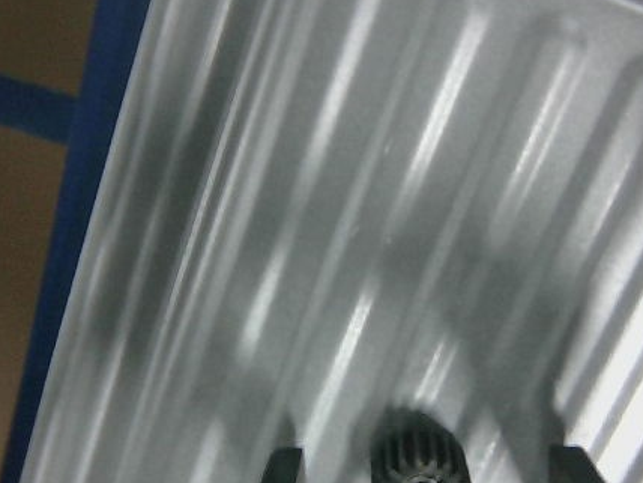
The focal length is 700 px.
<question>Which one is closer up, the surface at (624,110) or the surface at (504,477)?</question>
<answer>surface at (624,110)</answer>
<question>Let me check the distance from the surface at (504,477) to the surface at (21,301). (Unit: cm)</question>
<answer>11.2</answer>
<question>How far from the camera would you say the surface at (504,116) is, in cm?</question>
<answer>13.4</answer>
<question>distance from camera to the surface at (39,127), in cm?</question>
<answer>14.3</answer>
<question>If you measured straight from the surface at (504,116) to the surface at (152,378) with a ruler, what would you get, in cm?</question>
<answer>9.3</answer>
